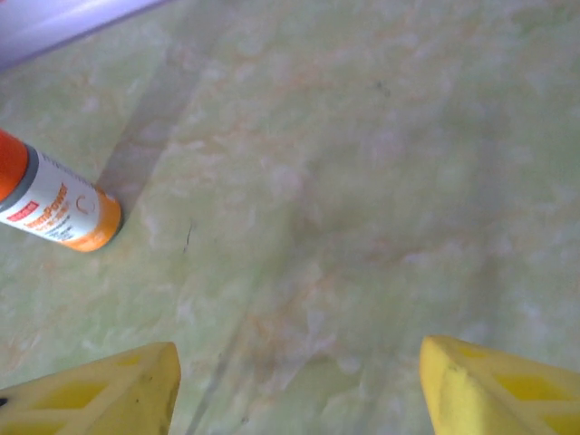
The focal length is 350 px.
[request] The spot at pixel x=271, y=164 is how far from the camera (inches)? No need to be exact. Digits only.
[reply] 11
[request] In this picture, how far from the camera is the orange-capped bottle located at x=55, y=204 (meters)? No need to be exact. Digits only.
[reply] 0.24
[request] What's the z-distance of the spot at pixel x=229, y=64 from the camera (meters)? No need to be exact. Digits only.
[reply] 0.33
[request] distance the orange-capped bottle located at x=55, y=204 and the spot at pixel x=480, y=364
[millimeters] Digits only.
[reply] 260
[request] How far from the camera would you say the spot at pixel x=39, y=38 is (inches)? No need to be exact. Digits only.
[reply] 17
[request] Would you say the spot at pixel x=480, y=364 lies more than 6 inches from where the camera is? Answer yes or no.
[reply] no
